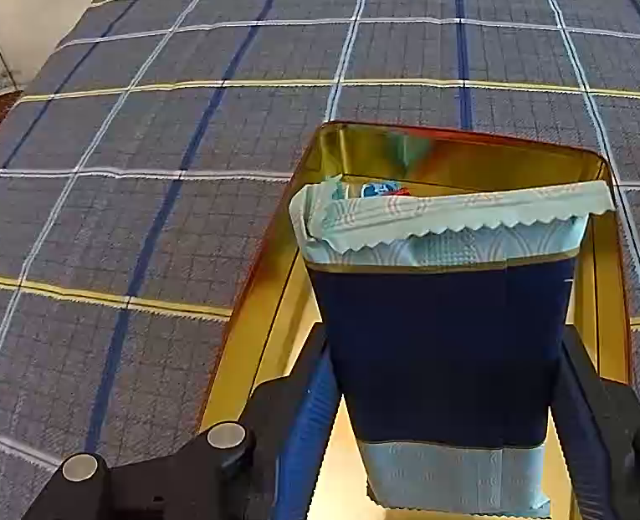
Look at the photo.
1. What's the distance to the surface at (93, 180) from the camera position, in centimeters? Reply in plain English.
Approximately 38.7cm.
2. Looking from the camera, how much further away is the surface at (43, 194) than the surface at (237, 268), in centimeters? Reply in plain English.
7.4cm farther.
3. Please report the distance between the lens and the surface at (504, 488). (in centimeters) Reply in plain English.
11.2cm.
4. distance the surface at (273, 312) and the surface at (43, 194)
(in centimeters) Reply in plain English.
It comes to 24.8cm.
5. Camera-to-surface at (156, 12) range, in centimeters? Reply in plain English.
56.1cm or so.
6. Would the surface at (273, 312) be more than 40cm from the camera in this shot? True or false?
False.
